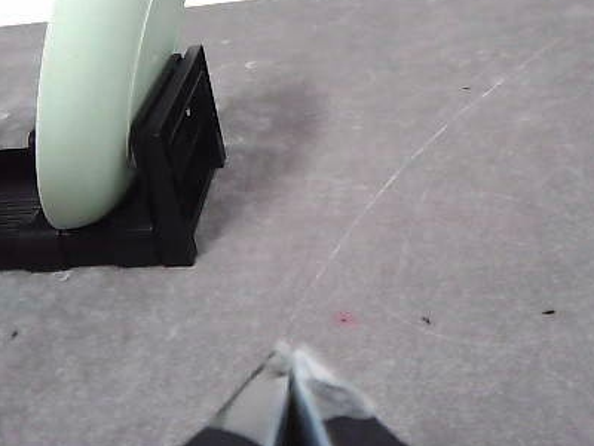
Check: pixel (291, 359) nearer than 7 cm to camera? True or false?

false

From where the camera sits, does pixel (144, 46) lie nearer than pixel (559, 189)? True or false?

true

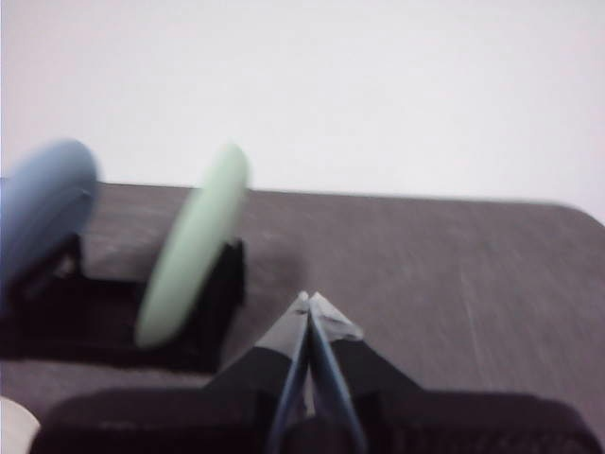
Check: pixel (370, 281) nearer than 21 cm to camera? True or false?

false

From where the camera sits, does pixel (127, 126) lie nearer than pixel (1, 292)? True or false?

false

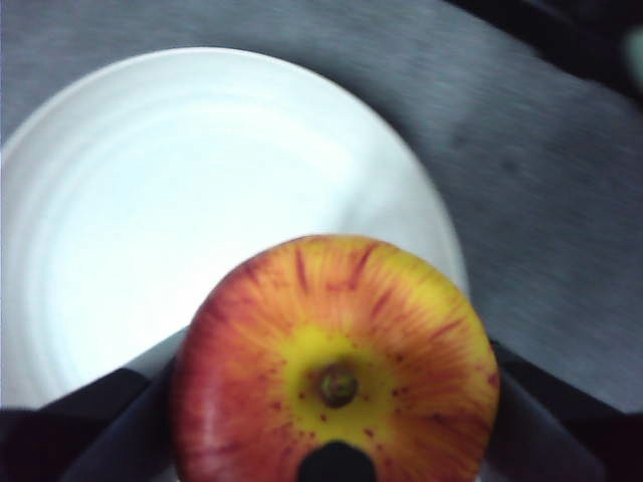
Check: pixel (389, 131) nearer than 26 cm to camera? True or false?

true

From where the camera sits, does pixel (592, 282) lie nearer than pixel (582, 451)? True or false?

false

